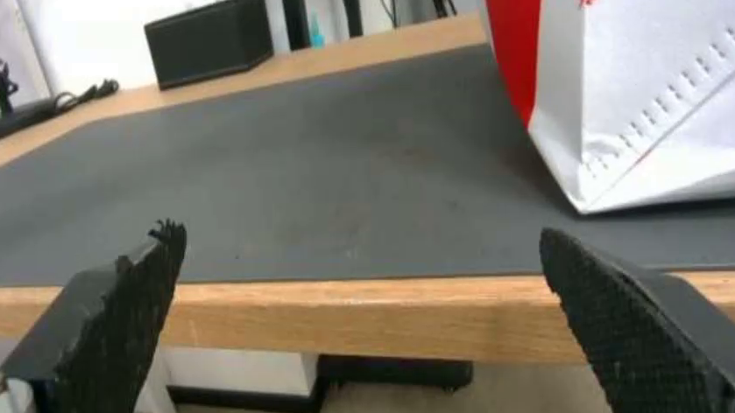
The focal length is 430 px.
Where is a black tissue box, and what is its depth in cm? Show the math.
Pixel: (210, 38)
Opposite edges: (151, 56), (269, 26)
Apparent size = √((269 - 151)² + (56 - 26)²) = 122 px
Actual size ≈ 22.8 cm
Depth = focal length × actual size / apparent size = 430 × 22.8 / 122 = 80.4 cm
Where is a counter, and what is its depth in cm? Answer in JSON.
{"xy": [328, 318], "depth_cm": 21.9}
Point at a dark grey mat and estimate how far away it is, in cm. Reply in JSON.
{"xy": [302, 178], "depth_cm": 33.5}
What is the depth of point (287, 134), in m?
0.43
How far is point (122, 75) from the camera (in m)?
1.01
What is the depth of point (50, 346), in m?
0.08
